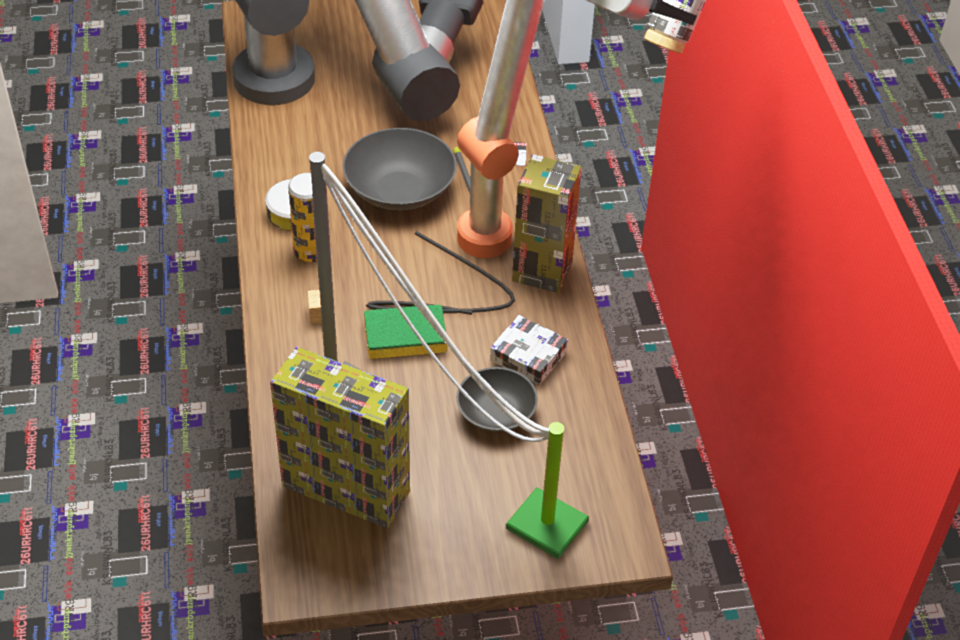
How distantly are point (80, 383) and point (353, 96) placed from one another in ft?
2.983

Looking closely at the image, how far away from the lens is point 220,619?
8.806 feet

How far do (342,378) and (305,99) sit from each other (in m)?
0.813

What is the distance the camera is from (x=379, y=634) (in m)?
2.672

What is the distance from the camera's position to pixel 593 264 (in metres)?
3.300

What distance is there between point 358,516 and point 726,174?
3.361 feet

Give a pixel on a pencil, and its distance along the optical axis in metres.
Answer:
[462, 167], 2.410 metres

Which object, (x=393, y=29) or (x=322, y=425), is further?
(x=393, y=29)

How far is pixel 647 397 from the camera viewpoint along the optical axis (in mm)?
3051

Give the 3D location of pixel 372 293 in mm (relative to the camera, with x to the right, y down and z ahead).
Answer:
(-155, -38, 2234)

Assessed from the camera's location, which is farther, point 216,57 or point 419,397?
point 216,57

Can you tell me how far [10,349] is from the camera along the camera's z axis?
3095 millimetres

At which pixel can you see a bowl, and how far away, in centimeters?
(399, 168), 241.2 centimeters

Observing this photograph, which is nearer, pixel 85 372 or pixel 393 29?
pixel 393 29

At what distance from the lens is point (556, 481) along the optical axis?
74.16 inches

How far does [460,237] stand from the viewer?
7.489ft

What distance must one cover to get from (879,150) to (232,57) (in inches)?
65.29

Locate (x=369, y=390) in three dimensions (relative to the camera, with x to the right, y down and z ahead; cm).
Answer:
(-13.1, 8.4, 183.8)

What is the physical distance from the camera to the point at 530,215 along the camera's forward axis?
215.1 cm
